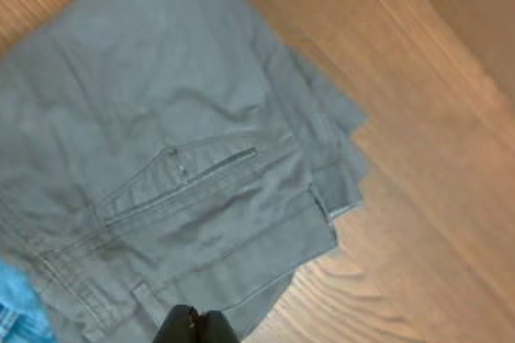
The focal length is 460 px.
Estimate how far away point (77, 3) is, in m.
0.332
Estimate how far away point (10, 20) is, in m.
0.381
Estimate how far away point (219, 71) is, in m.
0.338
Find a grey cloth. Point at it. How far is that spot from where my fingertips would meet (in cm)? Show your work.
Where the fingertips would meet: at (195, 328), depth ≈ 9.5 cm
Grey cloth: at (144, 159), depth ≈ 32.1 cm
Forward = object depth − fingertip depth = 32.1 − 9.5 = 22.6 cm
Right of the fingertips ≈ -3.8 cm
Down from the fingertips ≈ -3.8 cm
Distance = √(forward² + right² + down²) = √(22.6² + (-3.8)² + (-3.8)²) = 23.2 cm
